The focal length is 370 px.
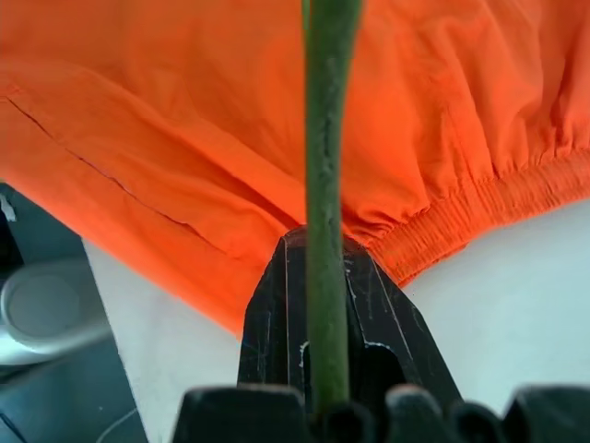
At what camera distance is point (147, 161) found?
0.613ft

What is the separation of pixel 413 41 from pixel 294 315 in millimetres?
199

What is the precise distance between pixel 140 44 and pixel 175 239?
11.8cm

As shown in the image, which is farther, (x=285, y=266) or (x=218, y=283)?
(x=218, y=283)

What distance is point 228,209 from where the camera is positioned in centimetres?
18.2

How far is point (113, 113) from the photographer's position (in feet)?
0.637

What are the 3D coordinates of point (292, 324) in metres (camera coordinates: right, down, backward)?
(0.000, 0.018, -0.063)

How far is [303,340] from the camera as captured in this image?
0.199ft

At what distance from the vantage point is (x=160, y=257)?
17.0 cm

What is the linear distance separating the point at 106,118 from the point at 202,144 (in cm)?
5.3

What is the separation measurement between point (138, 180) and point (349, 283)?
0.482ft

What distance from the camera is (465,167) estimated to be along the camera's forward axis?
0.193 meters

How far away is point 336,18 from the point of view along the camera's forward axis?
9.1 cm

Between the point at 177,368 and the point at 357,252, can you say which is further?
the point at 177,368

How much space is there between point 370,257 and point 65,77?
20.5 cm

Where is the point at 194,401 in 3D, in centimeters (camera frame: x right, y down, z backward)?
(-1.2, 2.3, -4.6)

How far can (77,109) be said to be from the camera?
0.193 meters

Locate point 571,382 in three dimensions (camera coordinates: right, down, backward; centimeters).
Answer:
(16.9, 9.8, -22.1)

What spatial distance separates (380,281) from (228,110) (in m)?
0.161

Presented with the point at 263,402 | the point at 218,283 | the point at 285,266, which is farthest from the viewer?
the point at 218,283

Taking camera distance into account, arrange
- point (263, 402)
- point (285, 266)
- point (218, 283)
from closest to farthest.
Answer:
1. point (263, 402)
2. point (285, 266)
3. point (218, 283)

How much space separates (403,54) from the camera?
0.207 m

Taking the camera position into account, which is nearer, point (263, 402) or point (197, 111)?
point (263, 402)
